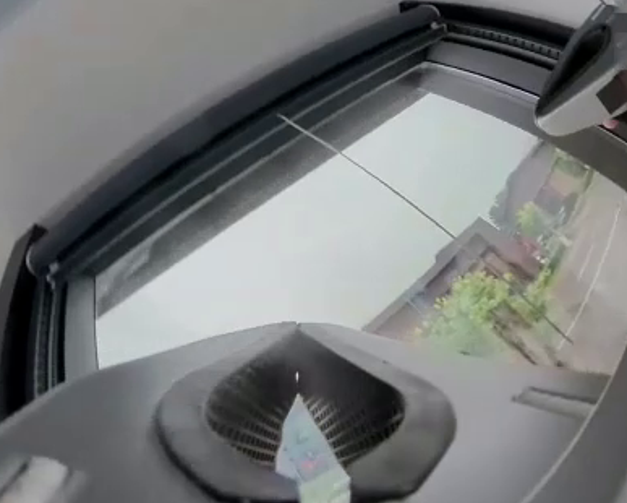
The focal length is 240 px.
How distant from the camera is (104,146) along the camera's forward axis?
266 mm

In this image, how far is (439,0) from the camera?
0.297m

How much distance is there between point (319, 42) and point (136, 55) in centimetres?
32.9

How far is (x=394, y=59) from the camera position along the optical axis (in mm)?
329

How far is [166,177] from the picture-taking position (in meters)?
0.276

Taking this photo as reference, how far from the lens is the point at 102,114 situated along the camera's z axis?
23.6 cm

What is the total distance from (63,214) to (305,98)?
0.436 meters

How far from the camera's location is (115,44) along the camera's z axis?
0.186 m

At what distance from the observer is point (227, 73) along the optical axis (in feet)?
1.023

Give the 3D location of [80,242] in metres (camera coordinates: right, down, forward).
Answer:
(-0.316, 0.002, 0.253)

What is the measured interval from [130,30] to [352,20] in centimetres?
41.7

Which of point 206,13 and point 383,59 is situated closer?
point 206,13

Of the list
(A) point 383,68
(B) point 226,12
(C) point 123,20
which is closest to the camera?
(C) point 123,20

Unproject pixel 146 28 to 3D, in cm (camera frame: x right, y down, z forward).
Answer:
(-22.1, -28.8, 19.6)

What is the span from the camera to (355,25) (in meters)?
0.373

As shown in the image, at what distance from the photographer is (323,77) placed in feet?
1.039

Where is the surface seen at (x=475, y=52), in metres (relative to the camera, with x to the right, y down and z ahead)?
(0.295, -0.326, 0.299)

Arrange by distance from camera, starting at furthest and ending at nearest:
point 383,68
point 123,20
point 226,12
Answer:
point 383,68, point 226,12, point 123,20

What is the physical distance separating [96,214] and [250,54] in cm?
34.4

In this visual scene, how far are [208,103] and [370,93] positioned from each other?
27.0 centimetres

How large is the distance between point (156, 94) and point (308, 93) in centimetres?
23.1

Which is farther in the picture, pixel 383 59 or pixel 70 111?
pixel 383 59

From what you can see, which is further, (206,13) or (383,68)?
(383,68)
